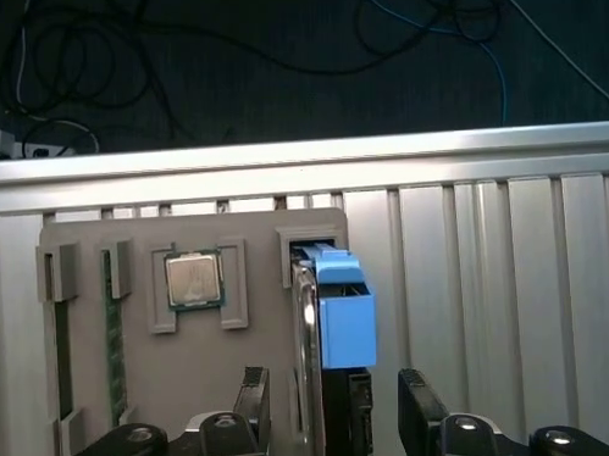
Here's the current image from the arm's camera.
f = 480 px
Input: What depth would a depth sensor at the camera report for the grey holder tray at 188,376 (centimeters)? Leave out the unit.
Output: 32.3
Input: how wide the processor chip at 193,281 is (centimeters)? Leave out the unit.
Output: 3.5
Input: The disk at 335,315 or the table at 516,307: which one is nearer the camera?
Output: disk
